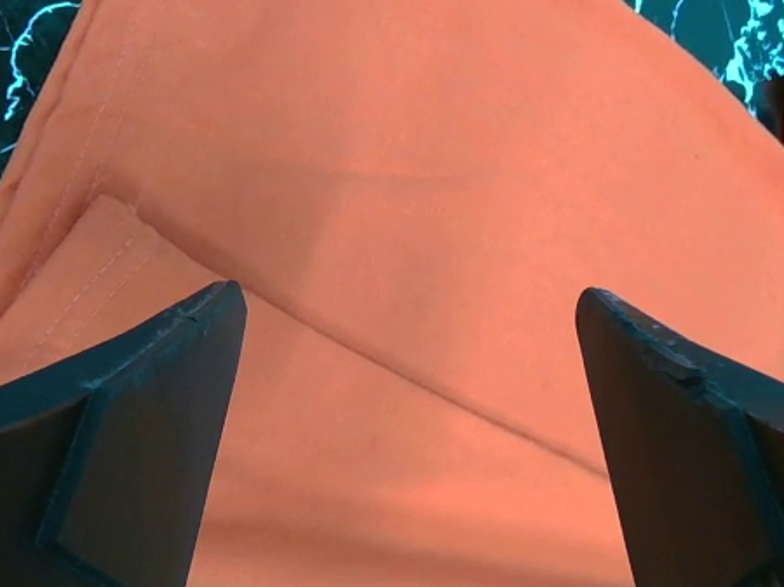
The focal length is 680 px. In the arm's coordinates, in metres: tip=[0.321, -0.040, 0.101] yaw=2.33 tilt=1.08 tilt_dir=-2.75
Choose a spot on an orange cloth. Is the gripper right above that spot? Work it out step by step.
Orange cloth: at (337, 93)
Spot straight below the gripper: (259, 301)
Error right in the image: about 0.026 m
Error up in the image: about 0.075 m
Image right, in the arm's axes = (cos(yaw), sin(yaw)) = (cos(2.33), sin(2.33)) = (-0.688, 0.725)
Image up, in the arm's axes = (-sin(yaw), cos(yaw)) = (-0.725, -0.688)
Move = error right * image right + error up * image up = 0.026 * (-0.688, 0.725) + 0.075 * (-0.725, -0.688) = (-0.072, -0.033) m
New position = tip + move = (0.321, -0.040) + (-0.072, -0.033) = (0.249, -0.073) m
Distance to move = sqrt((-0.072)^2 + (-0.033)^2) = 0.079 m
Lined up (within 0.02 m)? 0.079 >= 0.02, so no
